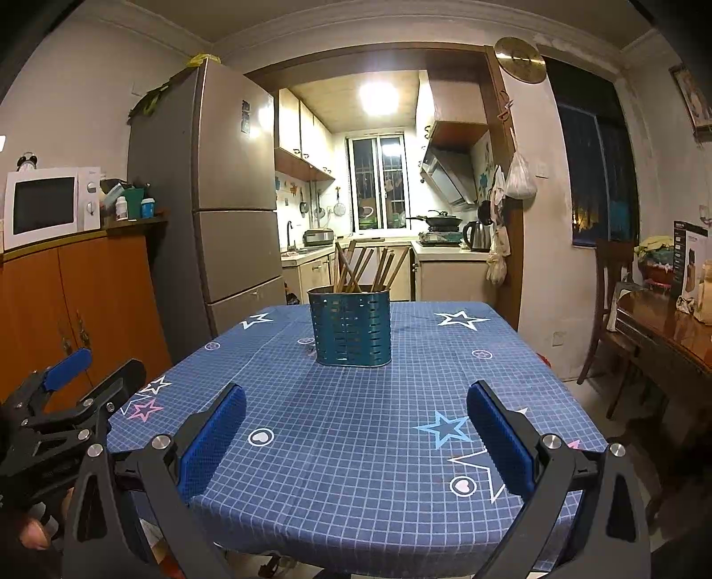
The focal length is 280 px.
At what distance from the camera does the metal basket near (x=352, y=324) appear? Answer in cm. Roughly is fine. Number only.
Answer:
48
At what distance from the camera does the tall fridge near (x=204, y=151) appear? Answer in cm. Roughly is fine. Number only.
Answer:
79
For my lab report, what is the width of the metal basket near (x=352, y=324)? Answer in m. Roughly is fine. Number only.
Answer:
0.14
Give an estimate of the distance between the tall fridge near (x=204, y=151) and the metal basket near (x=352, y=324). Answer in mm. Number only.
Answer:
874
